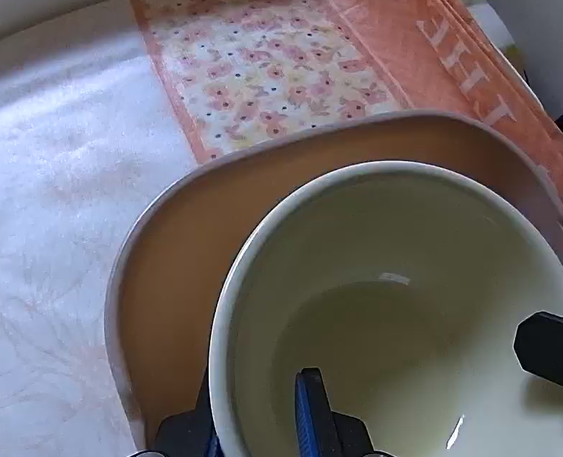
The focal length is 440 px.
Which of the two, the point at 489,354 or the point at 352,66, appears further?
the point at 352,66

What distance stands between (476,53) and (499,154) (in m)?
0.089

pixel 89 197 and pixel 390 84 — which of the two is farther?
pixel 390 84

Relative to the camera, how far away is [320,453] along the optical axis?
0.079 metres

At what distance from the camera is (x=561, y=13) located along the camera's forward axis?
1.747ft

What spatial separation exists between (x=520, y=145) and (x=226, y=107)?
0.140 m

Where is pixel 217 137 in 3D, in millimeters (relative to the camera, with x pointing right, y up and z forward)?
(-29, 42, 197)

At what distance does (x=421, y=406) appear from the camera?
0.141 meters

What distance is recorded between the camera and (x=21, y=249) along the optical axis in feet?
0.529

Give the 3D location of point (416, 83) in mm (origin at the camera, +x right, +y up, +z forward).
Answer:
(73, 79, 222)

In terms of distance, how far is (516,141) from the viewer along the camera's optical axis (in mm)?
183

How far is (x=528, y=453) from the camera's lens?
10.6 centimetres

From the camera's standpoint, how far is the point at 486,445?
12.0 cm

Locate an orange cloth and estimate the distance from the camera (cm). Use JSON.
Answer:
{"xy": [416, 39], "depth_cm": 21.2}

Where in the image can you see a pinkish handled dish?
(165, 289)

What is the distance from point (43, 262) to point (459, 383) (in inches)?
6.54

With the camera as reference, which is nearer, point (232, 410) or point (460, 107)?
point (232, 410)

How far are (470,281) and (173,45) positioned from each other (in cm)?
18.7

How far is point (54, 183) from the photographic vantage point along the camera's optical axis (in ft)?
0.579
